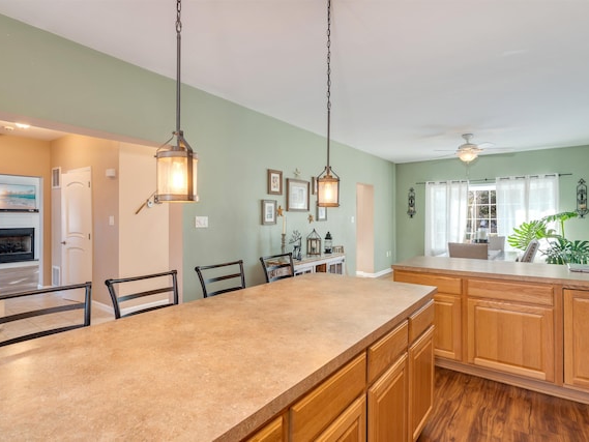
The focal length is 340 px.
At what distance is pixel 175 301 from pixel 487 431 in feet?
6.70

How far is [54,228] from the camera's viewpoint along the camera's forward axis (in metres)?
5.37

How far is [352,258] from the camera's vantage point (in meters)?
5.91

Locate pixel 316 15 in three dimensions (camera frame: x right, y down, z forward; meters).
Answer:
(0.13, -1.25, 2.06)

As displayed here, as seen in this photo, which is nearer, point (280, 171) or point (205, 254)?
point (205, 254)

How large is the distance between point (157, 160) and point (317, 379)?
3.34ft

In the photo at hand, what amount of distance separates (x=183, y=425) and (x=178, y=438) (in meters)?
0.04

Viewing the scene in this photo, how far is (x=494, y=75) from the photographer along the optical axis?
2.96 meters

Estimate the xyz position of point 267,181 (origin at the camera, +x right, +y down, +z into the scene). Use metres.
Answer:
(-0.33, -0.48, 4.13)

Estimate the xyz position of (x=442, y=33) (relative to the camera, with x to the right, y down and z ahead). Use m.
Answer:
(0.99, -1.25, 2.29)

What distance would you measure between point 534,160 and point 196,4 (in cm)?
647

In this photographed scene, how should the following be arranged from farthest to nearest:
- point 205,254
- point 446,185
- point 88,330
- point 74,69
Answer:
point 446,185
point 205,254
point 74,69
point 88,330

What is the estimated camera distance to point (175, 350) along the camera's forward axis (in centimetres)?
110

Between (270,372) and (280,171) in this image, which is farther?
(280,171)

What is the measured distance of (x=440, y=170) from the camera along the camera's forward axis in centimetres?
716

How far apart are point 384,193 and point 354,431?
647cm

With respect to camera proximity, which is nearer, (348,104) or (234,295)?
(234,295)

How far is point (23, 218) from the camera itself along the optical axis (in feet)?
27.8

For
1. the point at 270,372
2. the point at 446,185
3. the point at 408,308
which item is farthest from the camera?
the point at 446,185

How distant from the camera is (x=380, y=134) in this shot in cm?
505

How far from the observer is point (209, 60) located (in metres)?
2.67

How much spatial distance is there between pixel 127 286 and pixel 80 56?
9.40 ft

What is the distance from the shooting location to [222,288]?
351cm
